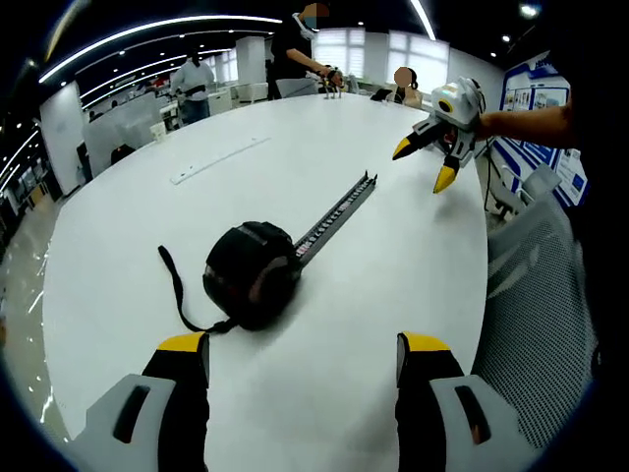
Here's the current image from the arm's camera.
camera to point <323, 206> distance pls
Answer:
12.6 inches from the camera.
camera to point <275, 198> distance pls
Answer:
13.2 inches from the camera.
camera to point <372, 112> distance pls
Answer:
37.0 inches from the camera.
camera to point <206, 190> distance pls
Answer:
14.2 inches from the camera.
